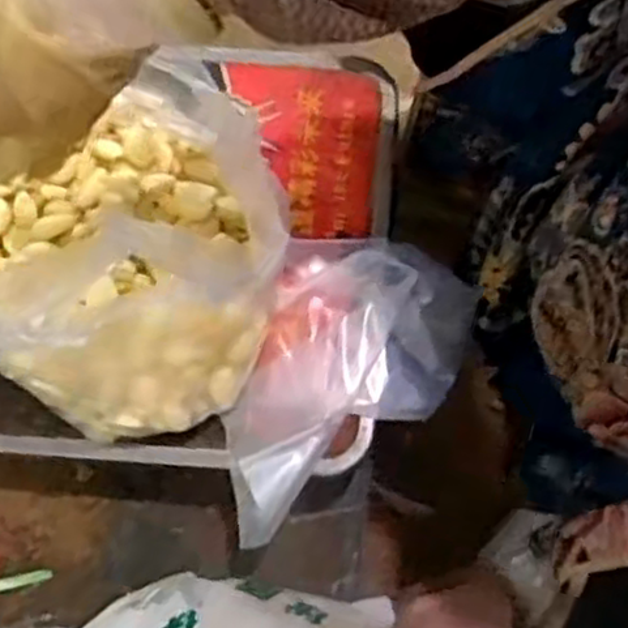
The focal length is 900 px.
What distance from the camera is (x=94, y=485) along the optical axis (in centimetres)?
69.2

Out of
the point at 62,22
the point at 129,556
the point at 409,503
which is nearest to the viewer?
the point at 62,22

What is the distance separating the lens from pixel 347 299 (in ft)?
1.984

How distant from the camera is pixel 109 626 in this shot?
543 mm

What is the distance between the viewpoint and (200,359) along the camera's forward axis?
1.844 feet

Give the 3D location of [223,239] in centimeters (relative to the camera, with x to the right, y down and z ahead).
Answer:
(-5.8, -4.7, 58.3)

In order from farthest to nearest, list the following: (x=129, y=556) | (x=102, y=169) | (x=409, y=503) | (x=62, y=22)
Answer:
(x=409, y=503) → (x=129, y=556) → (x=102, y=169) → (x=62, y=22)

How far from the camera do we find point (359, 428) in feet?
1.950

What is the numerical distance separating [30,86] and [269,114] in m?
0.278

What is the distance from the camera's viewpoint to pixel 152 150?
0.602 m

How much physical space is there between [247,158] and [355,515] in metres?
0.278

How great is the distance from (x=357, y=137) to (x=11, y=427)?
0.308 meters

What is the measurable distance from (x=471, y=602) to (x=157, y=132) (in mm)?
437

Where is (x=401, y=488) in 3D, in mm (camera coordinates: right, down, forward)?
(80, 160, 805)

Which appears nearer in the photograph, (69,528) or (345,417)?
(345,417)

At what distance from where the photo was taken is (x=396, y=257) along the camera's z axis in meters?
0.604

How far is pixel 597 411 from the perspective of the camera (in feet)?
1.774

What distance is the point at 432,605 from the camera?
27.83 inches

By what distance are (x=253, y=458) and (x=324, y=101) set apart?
0.255 meters

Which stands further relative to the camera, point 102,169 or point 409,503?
point 409,503

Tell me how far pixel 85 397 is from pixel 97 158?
0.517 ft

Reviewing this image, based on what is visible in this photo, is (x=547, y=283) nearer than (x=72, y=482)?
Yes

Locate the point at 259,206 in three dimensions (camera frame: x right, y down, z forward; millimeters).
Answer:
(-35, -68, 584)
